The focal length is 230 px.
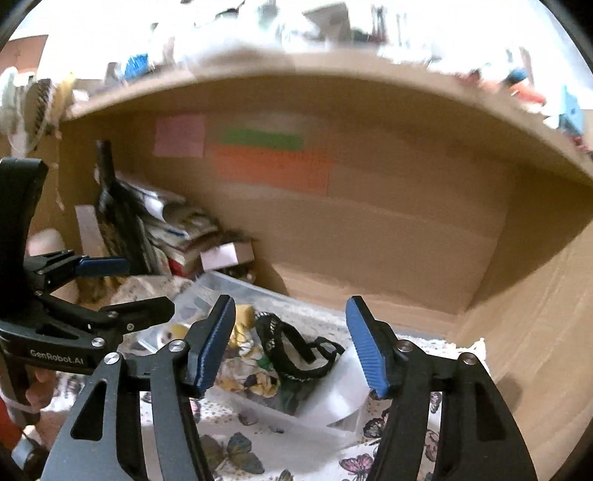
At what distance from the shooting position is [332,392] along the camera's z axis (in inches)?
6.96

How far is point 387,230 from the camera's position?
35.8cm

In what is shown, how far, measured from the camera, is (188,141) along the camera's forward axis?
39.2cm

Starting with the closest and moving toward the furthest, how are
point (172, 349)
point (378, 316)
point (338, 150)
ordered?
point (172, 349), point (338, 150), point (378, 316)

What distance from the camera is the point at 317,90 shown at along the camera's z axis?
17.8cm

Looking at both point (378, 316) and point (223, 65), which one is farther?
point (378, 316)

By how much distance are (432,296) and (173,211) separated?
509 mm

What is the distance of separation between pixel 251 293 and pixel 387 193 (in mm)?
256

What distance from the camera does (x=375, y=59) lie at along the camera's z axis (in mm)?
102

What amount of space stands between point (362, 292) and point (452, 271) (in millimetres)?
177

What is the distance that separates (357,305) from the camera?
106mm

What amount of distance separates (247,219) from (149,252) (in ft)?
0.637

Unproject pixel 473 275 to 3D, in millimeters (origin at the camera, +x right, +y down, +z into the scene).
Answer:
(332, 63, 336)

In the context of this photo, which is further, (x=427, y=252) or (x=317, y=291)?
(x=317, y=291)

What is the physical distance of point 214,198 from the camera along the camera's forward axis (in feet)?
1.398

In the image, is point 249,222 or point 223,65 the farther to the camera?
point 249,222

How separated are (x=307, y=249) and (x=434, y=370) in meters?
0.355

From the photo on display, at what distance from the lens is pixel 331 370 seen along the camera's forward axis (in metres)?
0.228

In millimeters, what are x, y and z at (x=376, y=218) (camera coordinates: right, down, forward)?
(129, -35, 356)

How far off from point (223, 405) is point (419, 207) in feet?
1.289

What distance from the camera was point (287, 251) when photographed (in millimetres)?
429

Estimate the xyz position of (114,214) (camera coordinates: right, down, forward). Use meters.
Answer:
(-0.289, -0.043, 0.283)

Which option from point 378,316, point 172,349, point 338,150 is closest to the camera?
point 172,349
